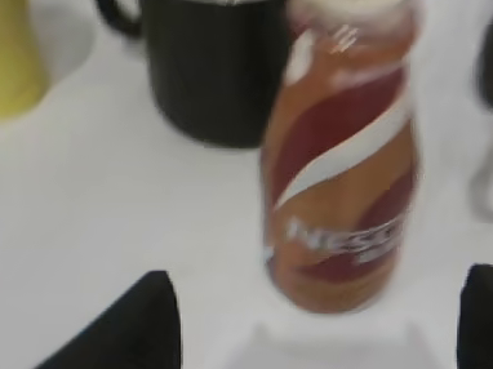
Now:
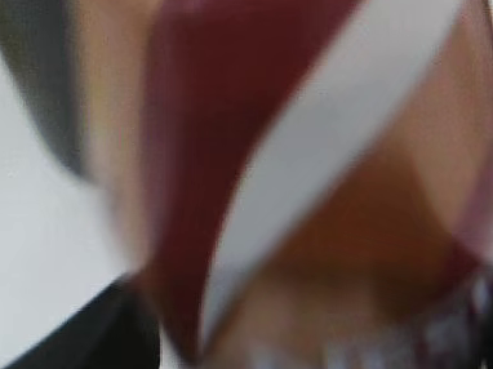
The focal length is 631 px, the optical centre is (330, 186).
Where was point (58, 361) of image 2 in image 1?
on the gripper
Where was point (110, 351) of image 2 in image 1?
on the gripper
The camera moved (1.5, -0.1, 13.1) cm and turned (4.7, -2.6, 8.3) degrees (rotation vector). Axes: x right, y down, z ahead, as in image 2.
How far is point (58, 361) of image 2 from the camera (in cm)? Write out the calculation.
In image 1: it moves with the camera, so can't triangulate
Estimated depth ~ 8.7 cm
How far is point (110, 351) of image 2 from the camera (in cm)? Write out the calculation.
In image 1: it moves with the camera, so can't triangulate
Estimated depth ~ 9.7 cm
